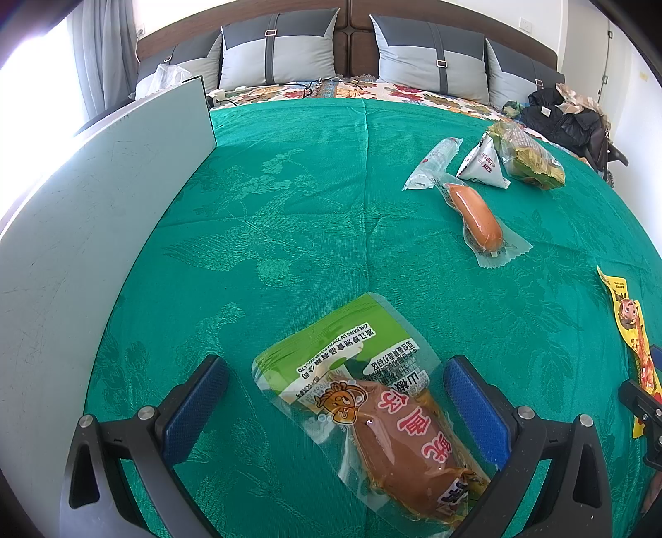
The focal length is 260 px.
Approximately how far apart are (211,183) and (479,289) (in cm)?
23.6

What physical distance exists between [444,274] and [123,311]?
207 millimetres

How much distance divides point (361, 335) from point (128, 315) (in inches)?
5.70

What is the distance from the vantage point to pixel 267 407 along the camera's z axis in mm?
99

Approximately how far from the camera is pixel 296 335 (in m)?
0.109

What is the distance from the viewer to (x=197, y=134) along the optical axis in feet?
0.699

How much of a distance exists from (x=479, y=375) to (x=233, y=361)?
0.109 meters

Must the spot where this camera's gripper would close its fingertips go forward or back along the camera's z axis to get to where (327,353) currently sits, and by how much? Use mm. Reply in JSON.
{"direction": "back", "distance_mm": 31}

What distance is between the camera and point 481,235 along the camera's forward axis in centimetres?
14.8

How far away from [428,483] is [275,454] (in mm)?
62

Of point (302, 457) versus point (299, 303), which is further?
point (299, 303)

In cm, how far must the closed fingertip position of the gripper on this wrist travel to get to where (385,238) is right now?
7.6

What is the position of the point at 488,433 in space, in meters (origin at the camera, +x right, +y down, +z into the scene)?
(0.052, 0.050, 0.063)

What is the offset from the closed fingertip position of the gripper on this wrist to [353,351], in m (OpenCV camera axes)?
(0.008, -0.008, -0.031)

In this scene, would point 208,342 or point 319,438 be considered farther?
point 208,342

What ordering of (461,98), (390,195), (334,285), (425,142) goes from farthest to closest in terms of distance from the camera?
(461,98) → (425,142) → (390,195) → (334,285)

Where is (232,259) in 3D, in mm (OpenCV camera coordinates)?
(-63, -16, 149)

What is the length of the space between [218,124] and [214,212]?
264mm

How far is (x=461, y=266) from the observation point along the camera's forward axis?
0.145 meters

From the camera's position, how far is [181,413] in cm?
6.6

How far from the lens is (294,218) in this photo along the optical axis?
170 millimetres

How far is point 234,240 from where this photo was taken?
159mm

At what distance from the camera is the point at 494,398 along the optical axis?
0.070 meters

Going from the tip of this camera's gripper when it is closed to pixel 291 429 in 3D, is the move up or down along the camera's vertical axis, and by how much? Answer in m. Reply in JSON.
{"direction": "down", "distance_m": 0.026}

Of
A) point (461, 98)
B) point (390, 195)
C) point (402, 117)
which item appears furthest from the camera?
point (461, 98)

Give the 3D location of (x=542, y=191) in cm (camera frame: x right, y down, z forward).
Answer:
(24.9, -11.1, 21.5)

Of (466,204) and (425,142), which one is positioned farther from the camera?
(425,142)
